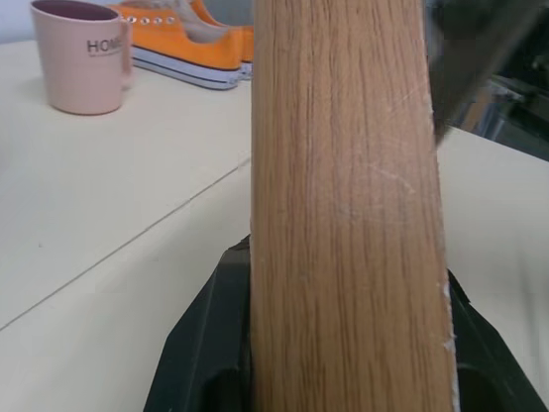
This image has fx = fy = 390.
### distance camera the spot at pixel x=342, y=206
2.4 in

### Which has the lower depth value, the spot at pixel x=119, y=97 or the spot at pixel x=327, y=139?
the spot at pixel x=327, y=139

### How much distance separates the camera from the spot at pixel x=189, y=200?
13.6 in

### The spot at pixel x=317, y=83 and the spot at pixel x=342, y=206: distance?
0.8 in

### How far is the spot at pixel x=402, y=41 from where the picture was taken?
2.6 in

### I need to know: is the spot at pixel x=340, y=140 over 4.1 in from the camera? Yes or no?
no

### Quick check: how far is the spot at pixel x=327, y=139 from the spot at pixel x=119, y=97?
17.8 in

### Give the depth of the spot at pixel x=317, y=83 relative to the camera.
2.6 in

